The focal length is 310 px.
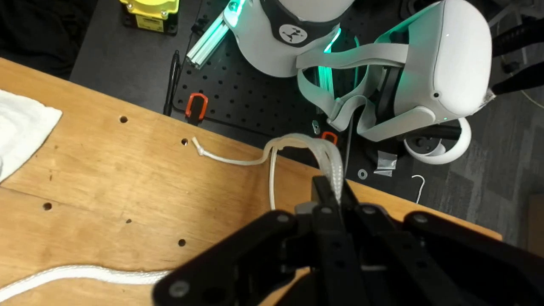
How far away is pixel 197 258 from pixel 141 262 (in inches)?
13.09

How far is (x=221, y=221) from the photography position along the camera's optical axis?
41.5 cm

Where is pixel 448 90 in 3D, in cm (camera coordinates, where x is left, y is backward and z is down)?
(-20.2, -36.0, -7.4)

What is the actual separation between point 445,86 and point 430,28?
0.08 meters

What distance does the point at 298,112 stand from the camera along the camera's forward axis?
0.55 meters

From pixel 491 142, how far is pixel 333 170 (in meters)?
1.98

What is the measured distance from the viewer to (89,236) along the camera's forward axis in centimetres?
37.2

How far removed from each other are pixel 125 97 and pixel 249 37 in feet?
0.70

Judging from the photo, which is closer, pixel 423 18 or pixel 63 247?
pixel 63 247

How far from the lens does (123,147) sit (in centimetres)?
39.6

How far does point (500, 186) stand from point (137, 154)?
196.2 centimetres

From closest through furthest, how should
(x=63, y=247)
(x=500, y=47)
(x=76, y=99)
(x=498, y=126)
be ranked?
(x=63, y=247), (x=76, y=99), (x=500, y=47), (x=498, y=126)

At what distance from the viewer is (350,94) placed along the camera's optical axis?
1.697ft

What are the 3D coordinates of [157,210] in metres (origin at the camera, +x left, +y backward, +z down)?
(0.146, -0.396, 0.070)

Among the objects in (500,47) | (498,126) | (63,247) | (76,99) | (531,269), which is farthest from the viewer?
(498,126)

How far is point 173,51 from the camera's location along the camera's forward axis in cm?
51.5

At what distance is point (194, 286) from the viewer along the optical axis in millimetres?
86

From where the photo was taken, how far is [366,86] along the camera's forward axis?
0.51m

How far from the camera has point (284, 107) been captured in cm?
54.6

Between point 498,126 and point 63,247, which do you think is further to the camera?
point 498,126

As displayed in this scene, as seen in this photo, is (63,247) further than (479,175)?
No

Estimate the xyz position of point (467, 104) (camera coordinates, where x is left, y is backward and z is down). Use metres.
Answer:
(-0.227, -0.365, -0.059)

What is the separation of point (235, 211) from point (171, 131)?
0.14 m
